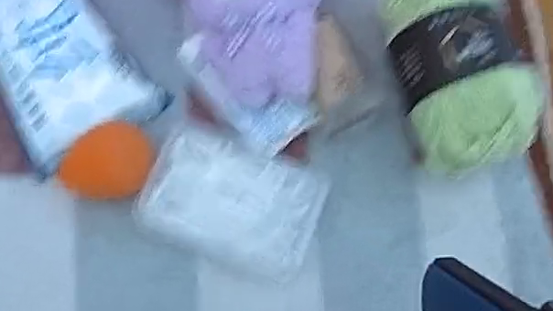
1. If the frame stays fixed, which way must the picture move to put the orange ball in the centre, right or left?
right
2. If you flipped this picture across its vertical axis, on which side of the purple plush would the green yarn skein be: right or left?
left
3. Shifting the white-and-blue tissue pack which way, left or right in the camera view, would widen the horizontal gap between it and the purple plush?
left
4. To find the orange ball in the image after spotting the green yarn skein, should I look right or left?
left
